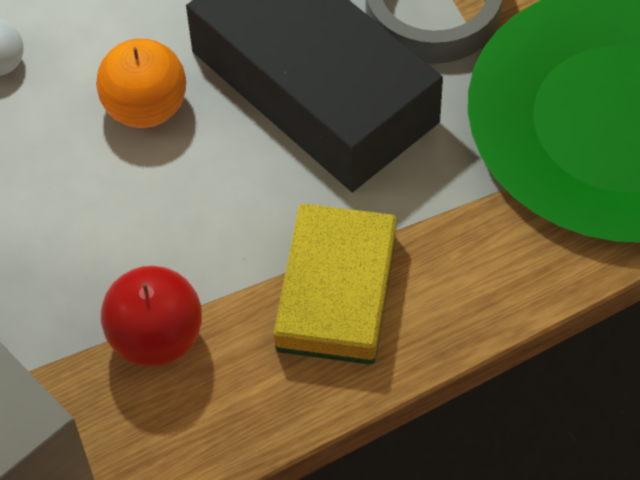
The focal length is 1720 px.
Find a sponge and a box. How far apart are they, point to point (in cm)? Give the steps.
Sponge: at (335, 284), depth ≈ 109.0 cm
Box: at (321, 78), depth ≈ 113.9 cm
Difference across the image ≈ 13.5 cm
Depth difference = 113.9 − 109.0 = 4.9 cm
Straight-line distance = √(difference across the image² + depth difference²) = √(13.5² + 4.9²) = 14.4 cm
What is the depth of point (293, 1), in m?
1.173
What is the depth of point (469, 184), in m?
1.158
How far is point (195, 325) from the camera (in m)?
1.065
